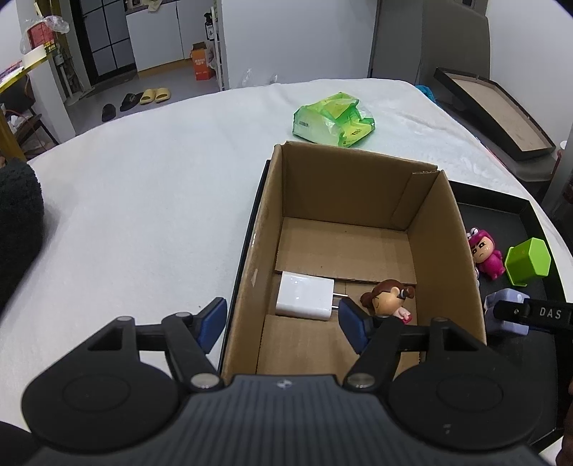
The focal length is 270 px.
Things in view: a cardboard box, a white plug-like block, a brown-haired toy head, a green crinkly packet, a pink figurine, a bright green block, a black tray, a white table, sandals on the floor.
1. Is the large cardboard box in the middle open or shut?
The large cardboard box is open.
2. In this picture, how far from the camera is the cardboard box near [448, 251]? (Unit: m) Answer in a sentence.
The cardboard box near [448, 251] appears at a camera distance of 0.178 m.
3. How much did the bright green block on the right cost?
Can't tell from the photo
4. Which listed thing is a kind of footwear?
Sandals
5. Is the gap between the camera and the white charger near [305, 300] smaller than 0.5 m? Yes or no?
yes
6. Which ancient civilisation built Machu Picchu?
The Inca
